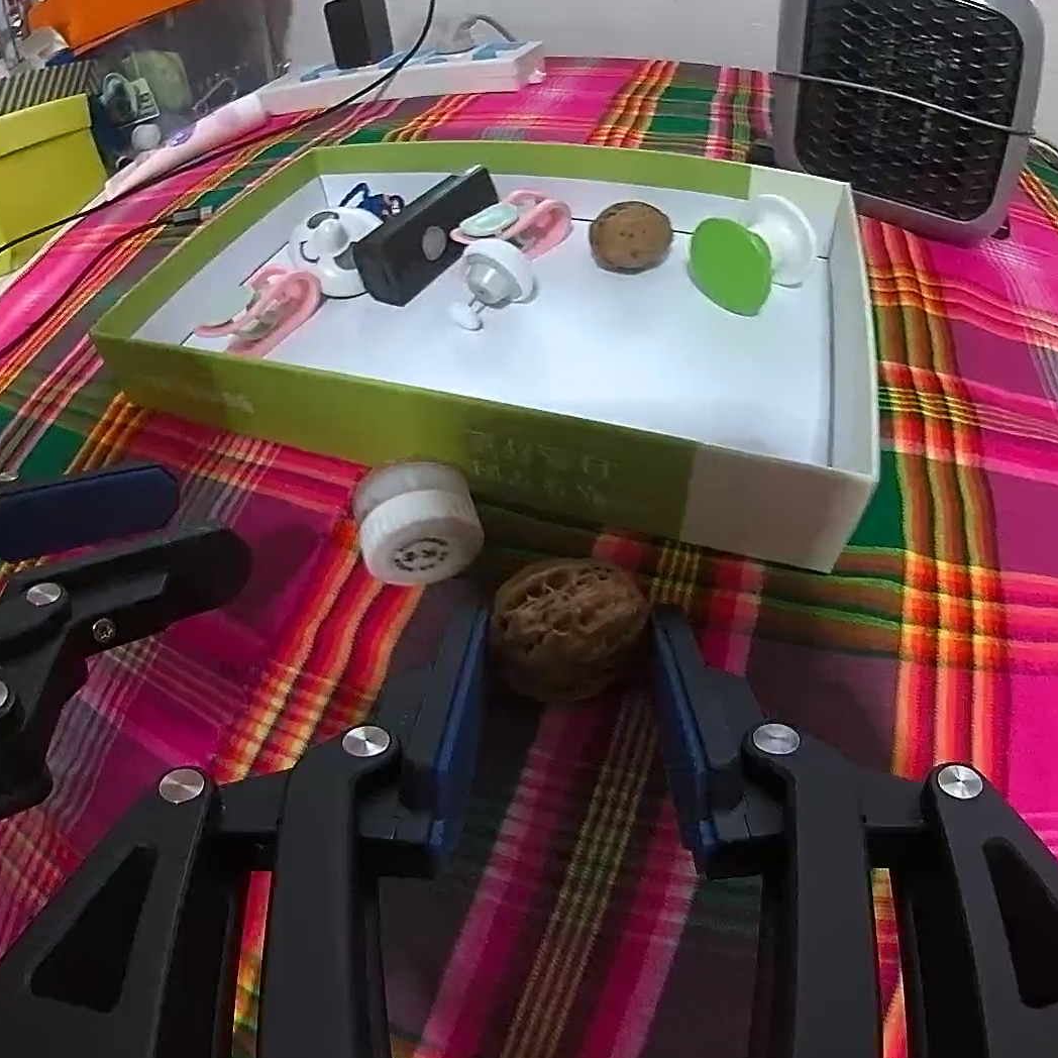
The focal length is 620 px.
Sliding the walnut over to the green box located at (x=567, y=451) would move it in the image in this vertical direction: up.
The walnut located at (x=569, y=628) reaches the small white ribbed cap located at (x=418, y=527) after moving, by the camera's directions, 1.2 in to the left, 0.6 in up and 0.7 in forward.
